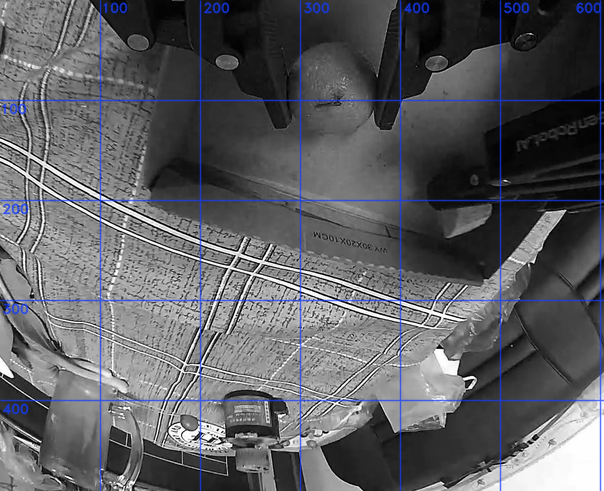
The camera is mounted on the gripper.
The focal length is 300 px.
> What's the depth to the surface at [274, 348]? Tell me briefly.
About 24.9 centimeters from the camera.
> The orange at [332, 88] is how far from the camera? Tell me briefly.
Roughly 9.2 centimeters.
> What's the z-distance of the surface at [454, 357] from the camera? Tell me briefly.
About 56.4 centimeters.
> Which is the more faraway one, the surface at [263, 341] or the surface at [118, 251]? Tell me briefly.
That would be the surface at [263, 341].
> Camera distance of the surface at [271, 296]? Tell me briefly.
Looks like 20.4 centimeters.
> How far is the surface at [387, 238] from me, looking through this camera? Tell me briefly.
16.4 centimeters from the camera.
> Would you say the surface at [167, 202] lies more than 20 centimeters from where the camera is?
nope
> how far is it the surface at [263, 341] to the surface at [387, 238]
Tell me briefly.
About 13.8 centimeters apart.
